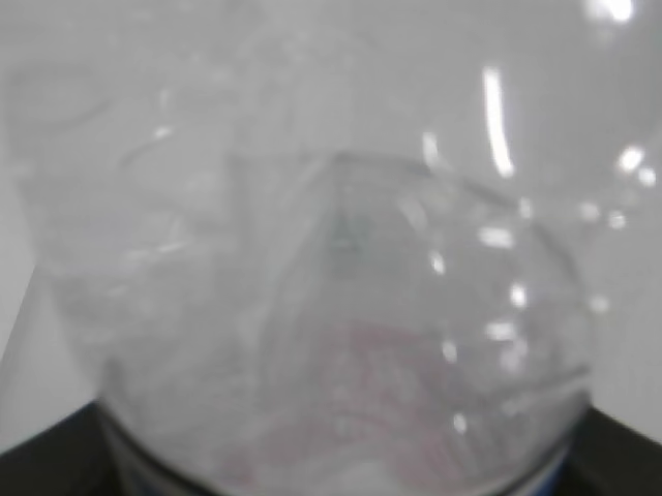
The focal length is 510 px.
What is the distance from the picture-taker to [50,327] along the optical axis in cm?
41.1

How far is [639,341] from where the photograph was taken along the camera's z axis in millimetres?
339

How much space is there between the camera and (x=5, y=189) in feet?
1.403

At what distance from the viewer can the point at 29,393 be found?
1.291 feet

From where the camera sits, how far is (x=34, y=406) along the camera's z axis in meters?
0.389

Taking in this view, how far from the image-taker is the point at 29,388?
395 millimetres

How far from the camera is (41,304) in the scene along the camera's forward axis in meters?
0.418

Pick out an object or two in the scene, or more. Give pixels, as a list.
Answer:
- blurred clear bottle wall [332,269]
